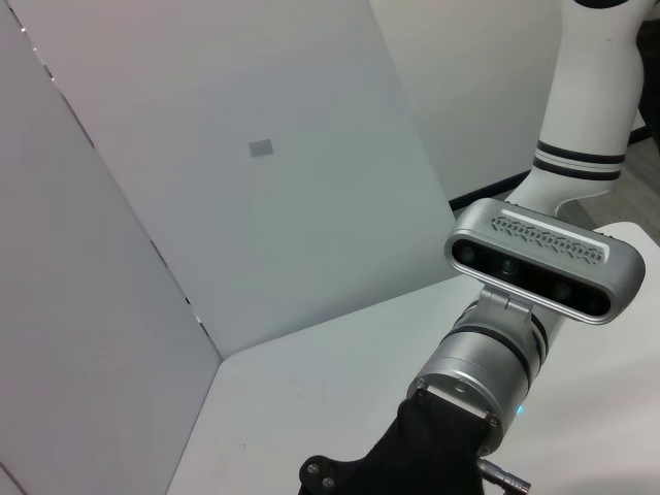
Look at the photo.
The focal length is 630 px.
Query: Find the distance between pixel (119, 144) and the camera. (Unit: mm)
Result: Around 840 millimetres.
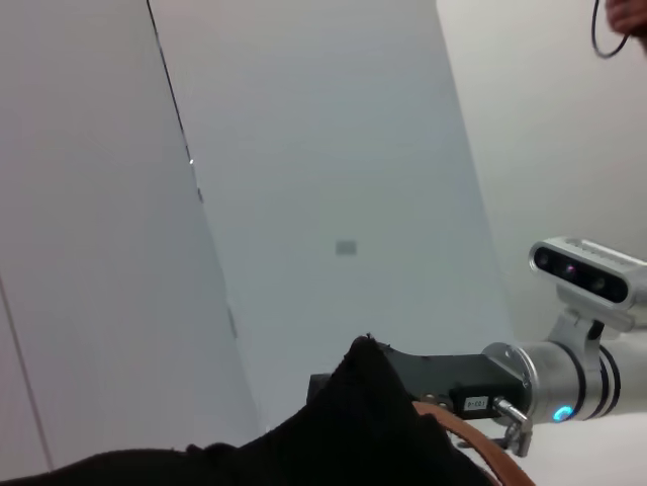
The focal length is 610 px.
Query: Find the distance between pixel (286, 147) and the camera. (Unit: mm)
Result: Around 904 millimetres.
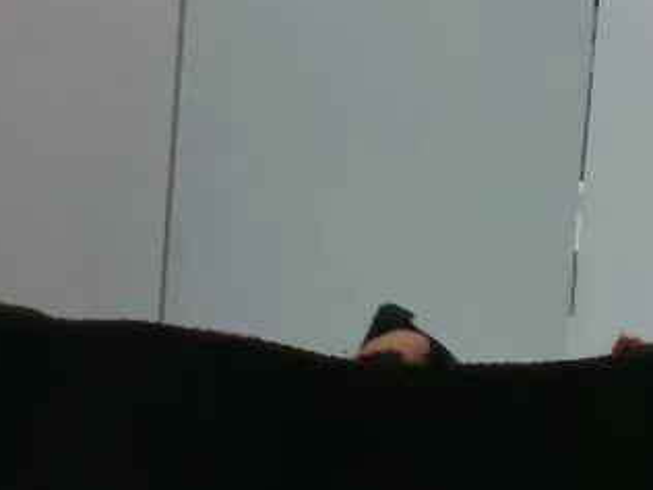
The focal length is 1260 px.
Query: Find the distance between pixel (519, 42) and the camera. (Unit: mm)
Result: Around 781 millimetres.
